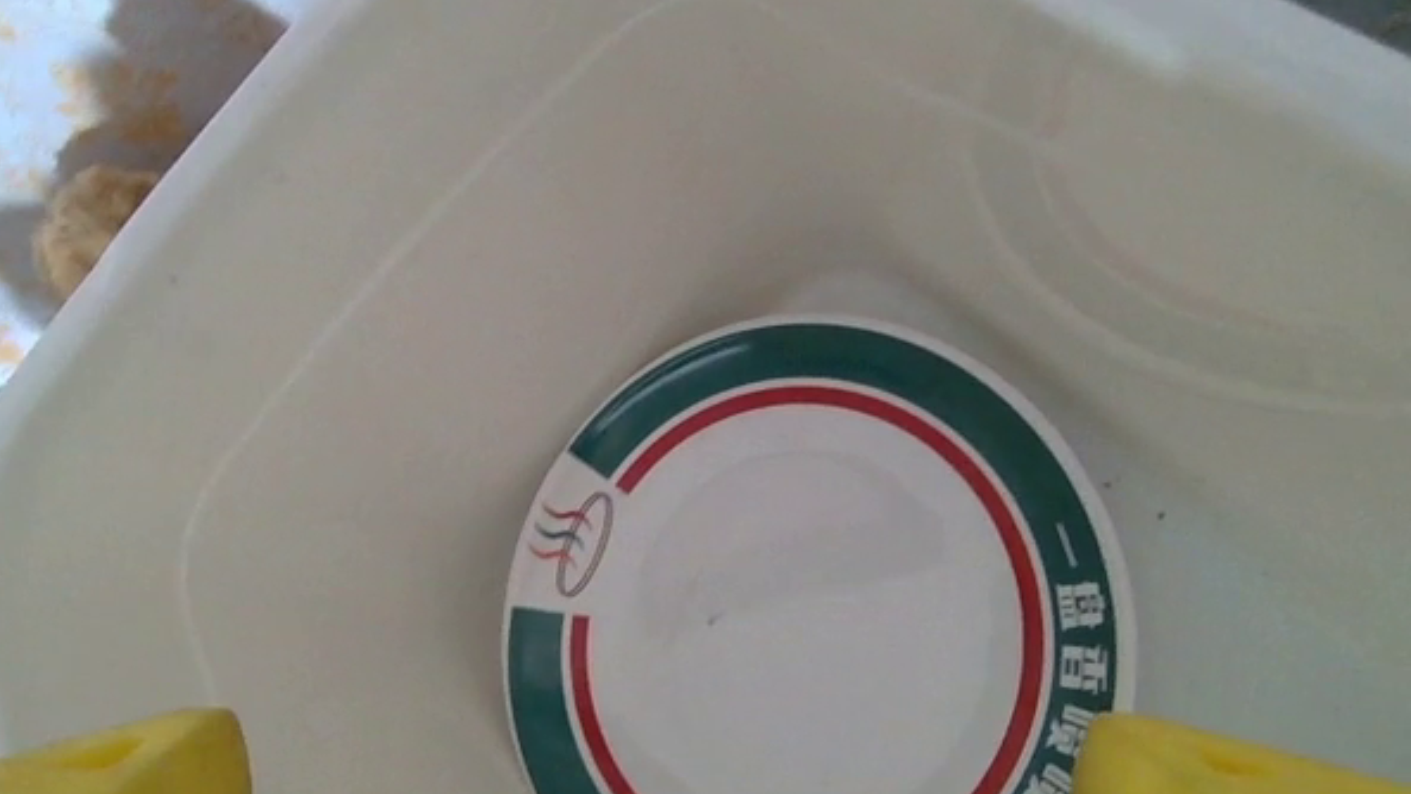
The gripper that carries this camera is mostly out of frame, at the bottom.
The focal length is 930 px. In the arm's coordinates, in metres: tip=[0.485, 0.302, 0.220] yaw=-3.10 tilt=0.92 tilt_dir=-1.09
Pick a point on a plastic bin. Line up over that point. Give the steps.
Plastic bin: pixel (367, 322)
Going straight down, the gripper lands at: (995, 753)
Offset right in the picture ≈ -0.116 m
Offset up in the picture ≈ 0.099 m
Picture right, in the arm's axes = (cos(yaw), sin(yaw)) = (cos(-3.10), sin(-3.10)) = (-0.999, -0.042)
Picture up, in the arm's axes = (-sin(yaw), cos(yaw)) = (0.042, -0.999)
Move = offset right · picture right + offset up · picture up = -0.116 · (-0.999, -0.042) + 0.099 · (0.042, -0.999) = (0.120, -0.094) m
New position = tip + move = (0.485, 0.302) + (0.120, -0.094) = (0.605, 0.208) m
Length of the move = √(0.120² + (-0.094)²) = 0.152 m
Already lined up (within 0.02 m)? 0.152 ≥ 0.02, so no
